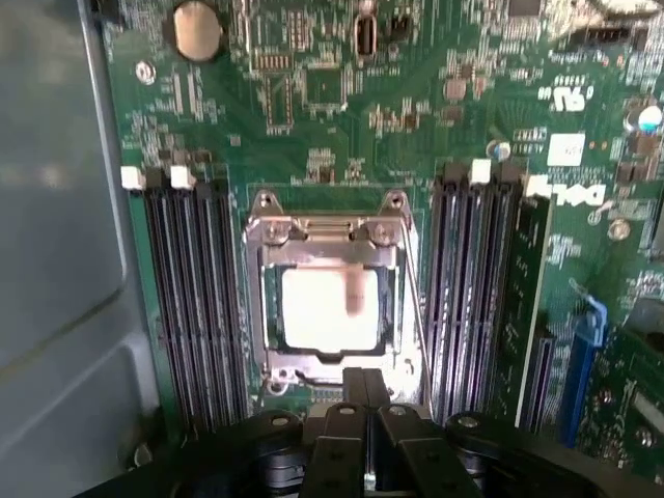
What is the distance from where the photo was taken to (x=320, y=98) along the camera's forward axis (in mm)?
165

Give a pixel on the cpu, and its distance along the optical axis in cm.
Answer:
(331,308), 18.4 cm

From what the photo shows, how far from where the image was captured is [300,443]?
99 millimetres

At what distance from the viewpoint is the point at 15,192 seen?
0.128 m

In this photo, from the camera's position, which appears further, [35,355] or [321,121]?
[321,121]

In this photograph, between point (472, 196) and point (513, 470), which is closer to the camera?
point (513, 470)

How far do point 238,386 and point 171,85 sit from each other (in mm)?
145

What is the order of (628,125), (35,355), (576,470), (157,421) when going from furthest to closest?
(157,421) → (628,125) → (35,355) → (576,470)

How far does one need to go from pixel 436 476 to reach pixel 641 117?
0.156 meters

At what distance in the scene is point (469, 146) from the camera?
166 mm

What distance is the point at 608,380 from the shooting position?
16.7cm

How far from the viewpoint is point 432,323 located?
0.617 feet

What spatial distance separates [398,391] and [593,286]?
0.101 meters

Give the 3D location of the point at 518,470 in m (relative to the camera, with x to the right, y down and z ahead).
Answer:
(0.040, 0.046, 0.086)

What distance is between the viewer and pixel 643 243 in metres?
0.172

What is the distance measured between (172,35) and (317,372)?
158 mm

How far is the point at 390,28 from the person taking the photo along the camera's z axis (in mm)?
149

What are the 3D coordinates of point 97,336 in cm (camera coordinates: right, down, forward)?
(-9.8, 3.5, 17.0)

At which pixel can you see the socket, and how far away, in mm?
(259, 244), 181 mm
